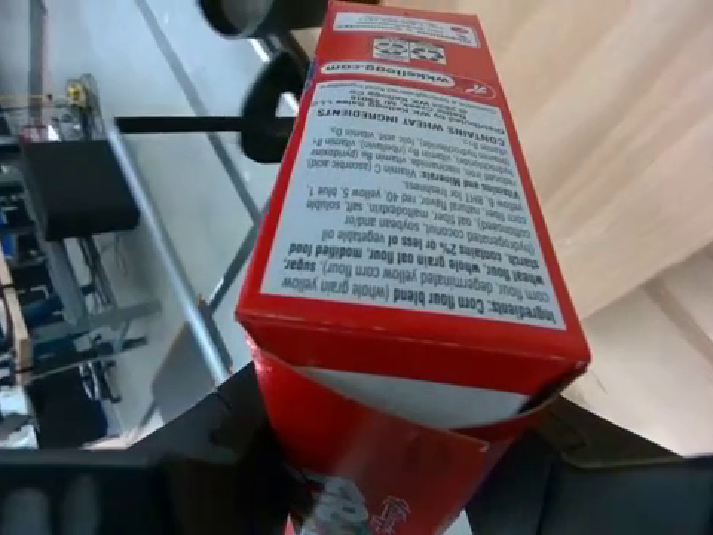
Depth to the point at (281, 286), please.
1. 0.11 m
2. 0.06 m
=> 2
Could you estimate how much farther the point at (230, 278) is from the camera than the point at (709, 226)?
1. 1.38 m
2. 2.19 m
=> 2
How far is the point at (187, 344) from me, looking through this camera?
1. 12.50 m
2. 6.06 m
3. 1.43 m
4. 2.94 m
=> 4
